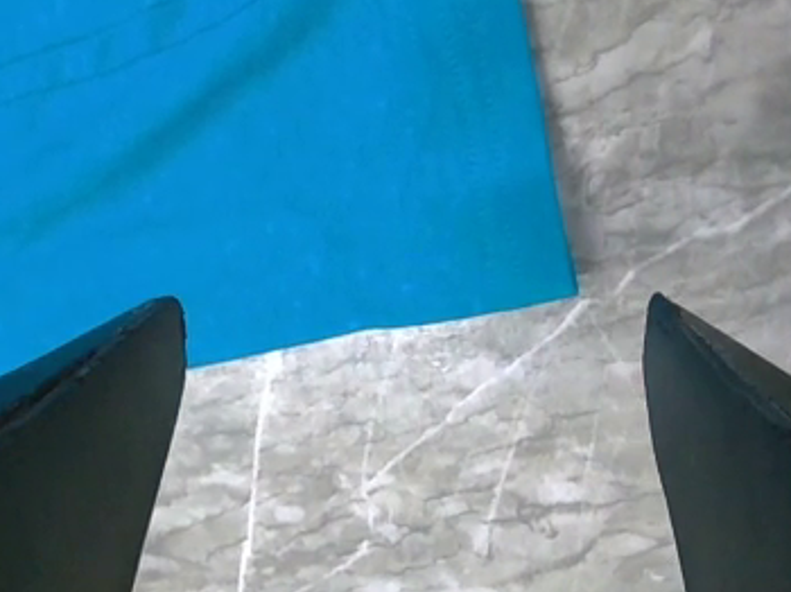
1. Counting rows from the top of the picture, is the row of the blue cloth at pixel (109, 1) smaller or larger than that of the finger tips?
Smaller.
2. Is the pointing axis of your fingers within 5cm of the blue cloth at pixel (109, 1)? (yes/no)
No.
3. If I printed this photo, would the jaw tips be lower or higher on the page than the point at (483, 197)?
Lower.
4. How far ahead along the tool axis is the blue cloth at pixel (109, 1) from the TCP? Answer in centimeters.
12.0cm.
